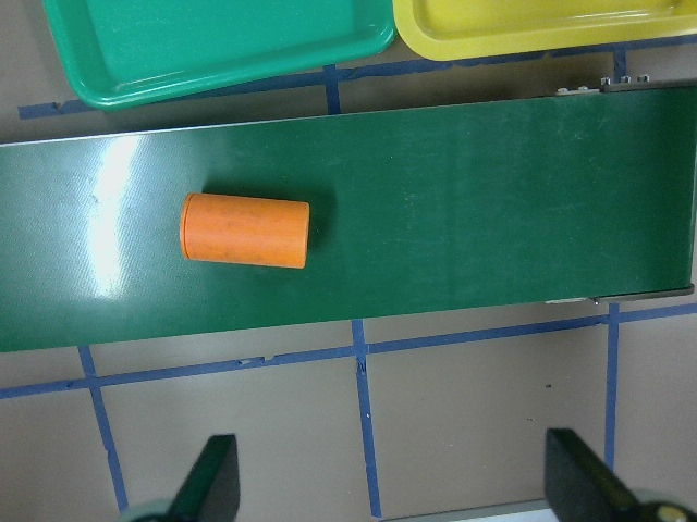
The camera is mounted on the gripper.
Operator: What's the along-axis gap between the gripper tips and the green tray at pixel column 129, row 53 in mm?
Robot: 253 mm
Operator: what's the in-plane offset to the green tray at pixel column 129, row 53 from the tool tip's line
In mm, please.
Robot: left 184 mm and up 192 mm
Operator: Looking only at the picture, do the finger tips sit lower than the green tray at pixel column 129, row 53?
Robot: yes
